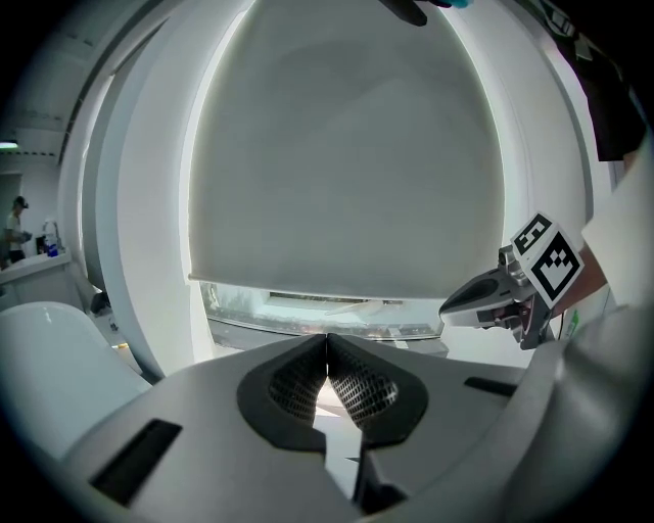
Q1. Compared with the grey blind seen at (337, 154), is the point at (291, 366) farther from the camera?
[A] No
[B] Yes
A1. A

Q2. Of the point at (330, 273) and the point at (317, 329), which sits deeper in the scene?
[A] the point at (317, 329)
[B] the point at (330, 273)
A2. A

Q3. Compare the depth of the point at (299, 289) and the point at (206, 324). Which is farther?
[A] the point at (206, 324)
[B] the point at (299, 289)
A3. A

